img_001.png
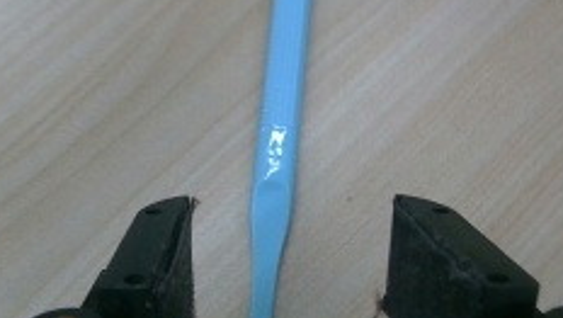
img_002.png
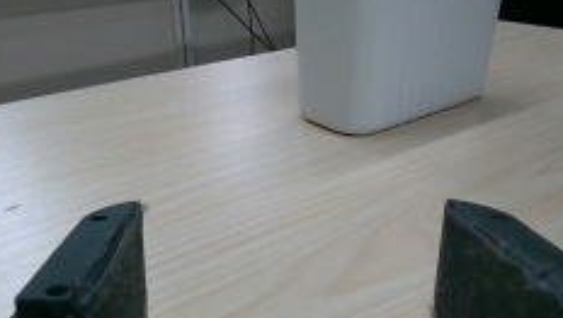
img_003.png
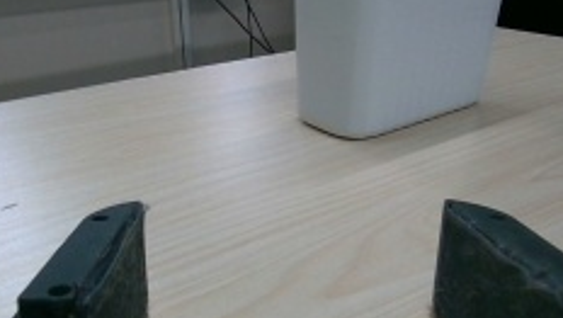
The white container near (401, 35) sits 33 centimeters from the camera.
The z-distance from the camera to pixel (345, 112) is 34 centimeters.
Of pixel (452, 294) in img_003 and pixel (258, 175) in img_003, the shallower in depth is pixel (452, 294) in img_003.
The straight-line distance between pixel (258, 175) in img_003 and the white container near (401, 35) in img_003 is 12 centimeters.
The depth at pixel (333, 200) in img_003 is 28 centimeters.
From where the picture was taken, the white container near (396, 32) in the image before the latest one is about 32 centimeters away.
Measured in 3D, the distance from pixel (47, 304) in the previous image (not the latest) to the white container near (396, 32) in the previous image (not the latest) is 29 centimeters.
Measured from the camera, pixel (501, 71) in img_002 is 48 centimeters away.
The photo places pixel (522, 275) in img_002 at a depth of 8 centimeters.
